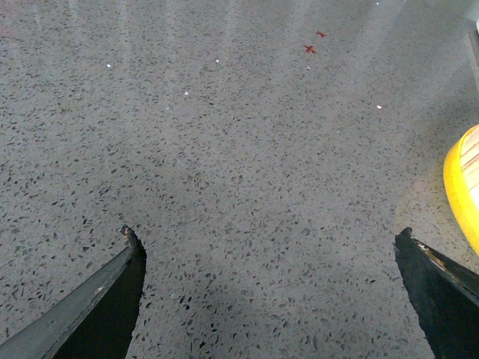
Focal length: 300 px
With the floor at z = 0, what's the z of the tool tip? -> Roughly 2.1in
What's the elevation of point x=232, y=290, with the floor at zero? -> Roughly 0.0in
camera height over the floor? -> Roughly 5.6in
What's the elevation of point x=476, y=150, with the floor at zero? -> Roughly 1.2in
